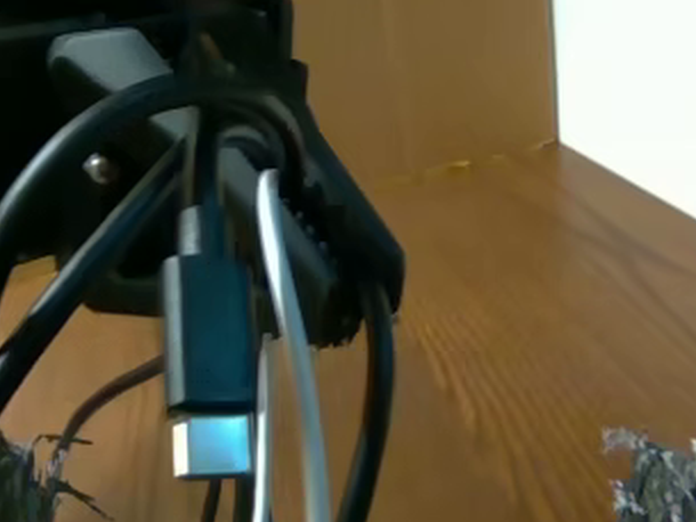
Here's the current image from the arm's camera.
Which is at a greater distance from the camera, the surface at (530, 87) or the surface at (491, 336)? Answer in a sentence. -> Comparing how far the surface at (530, 87) and the surface at (491, 336) are from the camera, the farther is the surface at (530, 87).
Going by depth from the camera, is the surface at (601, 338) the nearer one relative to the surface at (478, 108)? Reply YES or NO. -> YES.
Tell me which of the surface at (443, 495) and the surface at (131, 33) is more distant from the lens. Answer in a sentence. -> Of the surface at (443, 495) and the surface at (131, 33), the one with the larger depth is the surface at (443, 495).
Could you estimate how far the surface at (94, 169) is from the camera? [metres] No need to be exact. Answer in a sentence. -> Judging by eye, the surface at (94, 169) is 0.15 m from the camera.
